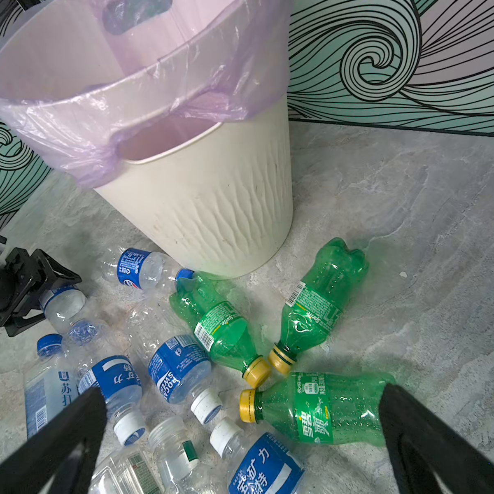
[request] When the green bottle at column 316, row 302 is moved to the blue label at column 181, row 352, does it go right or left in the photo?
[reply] left
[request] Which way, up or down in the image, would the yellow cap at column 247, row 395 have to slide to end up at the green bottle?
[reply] up
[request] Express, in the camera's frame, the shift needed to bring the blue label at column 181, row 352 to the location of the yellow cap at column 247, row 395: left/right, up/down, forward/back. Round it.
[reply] 3in to the right, 1in down, 1in back
